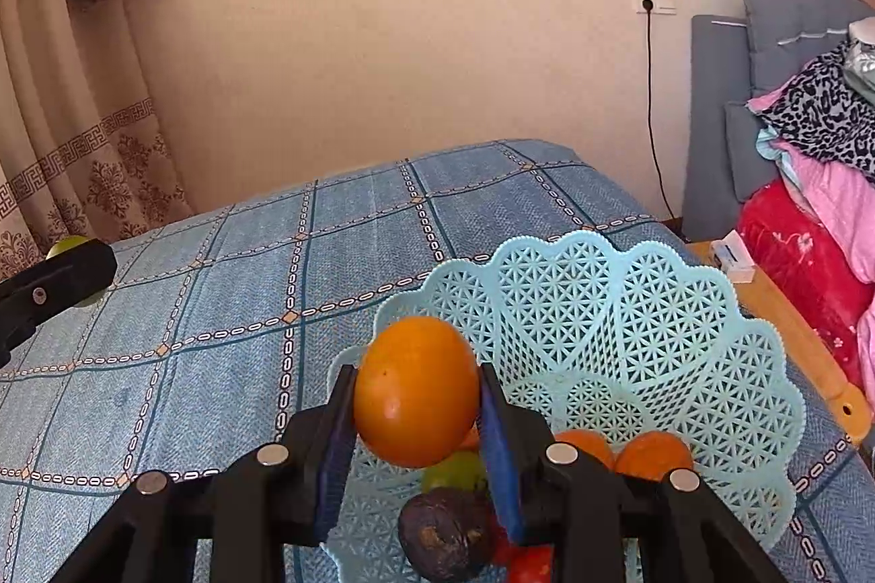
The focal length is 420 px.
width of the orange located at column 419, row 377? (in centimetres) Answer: 3.2 centimetres
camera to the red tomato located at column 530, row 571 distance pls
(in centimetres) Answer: 11.9 centimetres
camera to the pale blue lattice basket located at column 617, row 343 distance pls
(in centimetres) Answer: 21.1 centimetres
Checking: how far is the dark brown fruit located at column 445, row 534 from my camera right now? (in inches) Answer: 5.1 inches
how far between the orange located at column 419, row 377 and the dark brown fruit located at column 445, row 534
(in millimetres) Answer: 79 millimetres
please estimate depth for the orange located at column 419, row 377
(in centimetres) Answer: 9.9 centimetres
